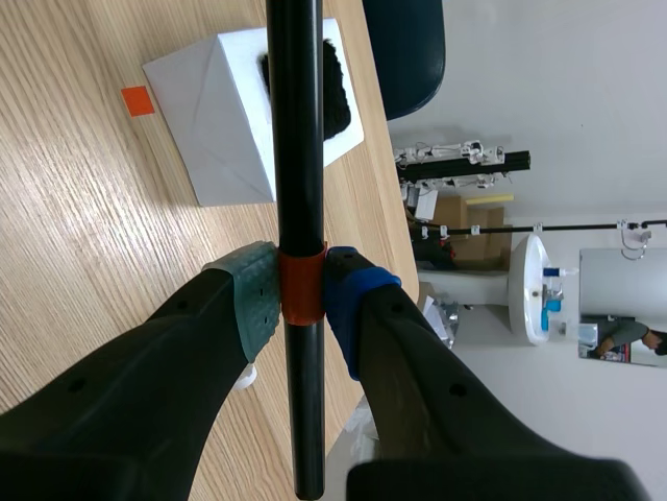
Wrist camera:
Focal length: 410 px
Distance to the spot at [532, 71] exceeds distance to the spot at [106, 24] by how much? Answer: 1.20 m
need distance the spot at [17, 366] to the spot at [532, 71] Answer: 1.67 m
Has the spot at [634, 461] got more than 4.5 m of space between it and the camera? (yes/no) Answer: No
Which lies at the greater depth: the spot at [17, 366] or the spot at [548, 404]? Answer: The spot at [548, 404]
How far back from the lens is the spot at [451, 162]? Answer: 1.94 m
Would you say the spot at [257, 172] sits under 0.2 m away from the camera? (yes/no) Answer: No
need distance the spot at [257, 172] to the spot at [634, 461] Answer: 2.48 m
